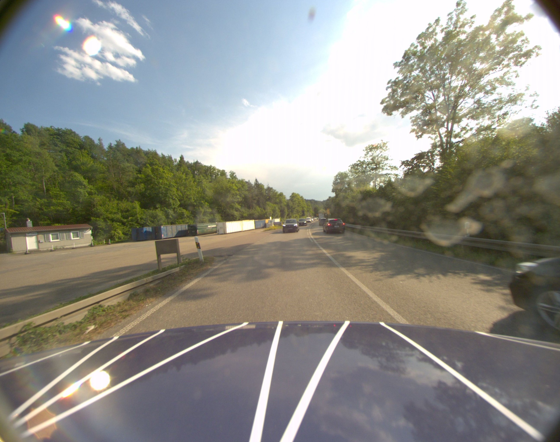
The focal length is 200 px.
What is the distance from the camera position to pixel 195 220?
209 feet

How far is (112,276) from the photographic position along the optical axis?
9821 mm

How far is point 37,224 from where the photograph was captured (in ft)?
122

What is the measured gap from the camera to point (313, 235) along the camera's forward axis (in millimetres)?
18559

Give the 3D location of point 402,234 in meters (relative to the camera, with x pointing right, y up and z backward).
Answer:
(7.17, -0.69, -11.62)

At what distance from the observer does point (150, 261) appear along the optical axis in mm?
13149

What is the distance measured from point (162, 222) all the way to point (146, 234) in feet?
24.5

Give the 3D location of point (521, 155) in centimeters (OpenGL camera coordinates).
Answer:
(909, 254, -743)

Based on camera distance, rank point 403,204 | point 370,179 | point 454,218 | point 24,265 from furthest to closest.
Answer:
1. point 370,179
2. point 24,265
3. point 403,204
4. point 454,218

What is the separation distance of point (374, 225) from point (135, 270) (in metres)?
18.2

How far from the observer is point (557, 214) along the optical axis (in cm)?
624

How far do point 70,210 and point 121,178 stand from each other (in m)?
11.4

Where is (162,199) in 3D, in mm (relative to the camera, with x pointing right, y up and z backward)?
(-29919, 5974, -49510)

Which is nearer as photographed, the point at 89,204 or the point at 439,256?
the point at 439,256

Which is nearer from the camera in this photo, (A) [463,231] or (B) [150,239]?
(A) [463,231]

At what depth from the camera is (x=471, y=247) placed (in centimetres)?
701

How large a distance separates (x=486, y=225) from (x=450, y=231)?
6.03 ft

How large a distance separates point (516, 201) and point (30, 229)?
5178 cm

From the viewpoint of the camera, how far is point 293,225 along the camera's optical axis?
23.8 m

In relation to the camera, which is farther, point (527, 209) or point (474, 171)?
point (474, 171)

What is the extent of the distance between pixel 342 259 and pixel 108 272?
12269mm

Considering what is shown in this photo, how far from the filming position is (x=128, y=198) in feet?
149

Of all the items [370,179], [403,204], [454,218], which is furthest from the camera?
[370,179]
